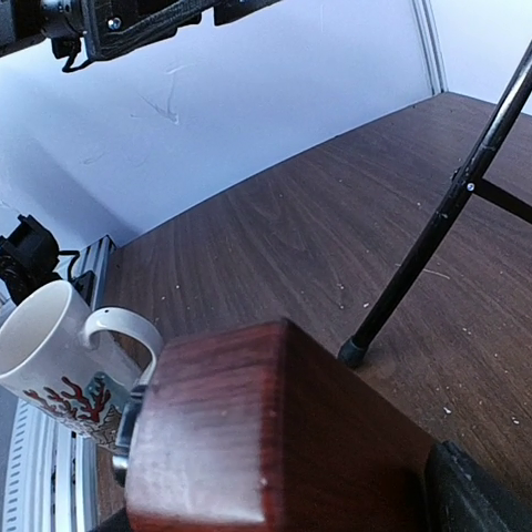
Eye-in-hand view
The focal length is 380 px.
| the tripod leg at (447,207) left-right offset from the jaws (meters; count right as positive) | 0.075 |
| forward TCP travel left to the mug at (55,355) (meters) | 0.092 |
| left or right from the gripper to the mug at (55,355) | left |
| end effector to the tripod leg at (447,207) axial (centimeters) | 13.7 |
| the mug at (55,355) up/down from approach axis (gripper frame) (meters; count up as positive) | -0.043 |
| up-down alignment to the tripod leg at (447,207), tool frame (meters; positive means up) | 0.035 |
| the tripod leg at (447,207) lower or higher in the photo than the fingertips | higher |
